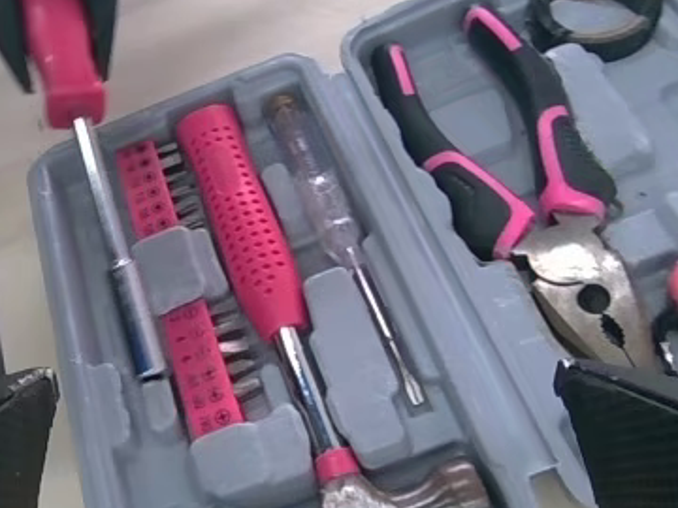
1. Depth-wise, how much farther is the pink bit rack at pixel (x=151, y=179) than the pliers at pixel (x=548, y=238) (cm)? Roughly is fine. Answer in JSON.
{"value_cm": 4}
2. Work out how far the spot at pixel (x=554, y=486) is from the camera's viewpoint. Measure in cm. Roughly is fine. Answer in JSON.
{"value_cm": 21}
3. Say whether the spot at pixel (x=371, y=397) sits closer to the lens than the tape roll at pixel (x=541, y=8) does. Answer in JSON.
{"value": true}
4. What is the depth value of the spot at pixel (x=170, y=213) (cm)? Roughly is fine. Answer in JSON.
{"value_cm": 26}
5. How far does the camera sit from the spot at pixel (x=452, y=51) (cm)? Roughly is fine. Answer in JSON.
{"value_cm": 30}
6. From this vantage point, how far off is the hammer at pixel (x=260, y=277) (cm)? Roughly is fine. Answer in JSON.
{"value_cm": 24}
